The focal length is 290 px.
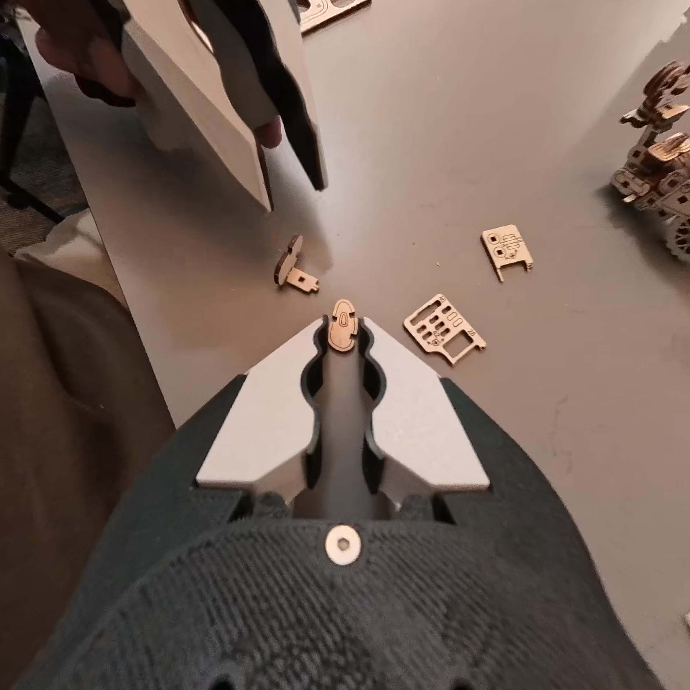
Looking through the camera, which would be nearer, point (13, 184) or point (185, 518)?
point (185, 518)

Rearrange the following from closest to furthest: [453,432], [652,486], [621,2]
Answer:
[453,432] < [652,486] < [621,2]

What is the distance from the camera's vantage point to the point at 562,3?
22.5 cm

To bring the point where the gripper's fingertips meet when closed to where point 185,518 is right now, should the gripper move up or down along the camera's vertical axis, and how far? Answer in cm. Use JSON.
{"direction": "down", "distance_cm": 4.9}

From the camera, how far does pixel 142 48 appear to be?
91 mm

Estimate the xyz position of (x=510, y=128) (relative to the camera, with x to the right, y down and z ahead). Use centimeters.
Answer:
(11.1, -14.5, 19.4)

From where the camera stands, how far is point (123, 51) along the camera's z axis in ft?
0.31

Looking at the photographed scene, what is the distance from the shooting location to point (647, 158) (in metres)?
0.16

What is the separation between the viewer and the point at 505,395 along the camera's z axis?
15.2cm

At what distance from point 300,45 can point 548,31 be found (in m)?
0.22

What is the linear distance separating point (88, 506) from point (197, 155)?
0.652 ft

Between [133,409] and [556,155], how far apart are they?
0.964 feet

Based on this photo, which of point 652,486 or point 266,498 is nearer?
point 266,498

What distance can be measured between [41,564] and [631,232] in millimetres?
338

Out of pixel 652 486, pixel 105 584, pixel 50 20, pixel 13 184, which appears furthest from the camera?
pixel 13 184

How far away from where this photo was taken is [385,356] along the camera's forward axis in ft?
0.34

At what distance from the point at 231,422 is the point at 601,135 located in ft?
0.93

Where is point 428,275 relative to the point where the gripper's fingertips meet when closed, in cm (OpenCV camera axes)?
(4.8, -2.6, 1.4)

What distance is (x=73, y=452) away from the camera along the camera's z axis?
13.0 cm

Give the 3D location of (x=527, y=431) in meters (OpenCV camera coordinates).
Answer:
(0.093, 0.044, 0.147)

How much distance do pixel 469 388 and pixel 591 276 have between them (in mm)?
102

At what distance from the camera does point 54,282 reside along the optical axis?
17.4 centimetres

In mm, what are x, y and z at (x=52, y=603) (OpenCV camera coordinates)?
(-113, 100, 112)

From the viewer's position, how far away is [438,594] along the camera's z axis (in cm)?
4.4

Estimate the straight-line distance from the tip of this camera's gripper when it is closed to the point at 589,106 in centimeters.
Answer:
23.2

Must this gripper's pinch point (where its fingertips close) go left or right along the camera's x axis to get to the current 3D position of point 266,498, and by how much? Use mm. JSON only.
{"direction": "left", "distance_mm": 16}

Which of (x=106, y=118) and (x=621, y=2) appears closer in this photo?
(x=106, y=118)
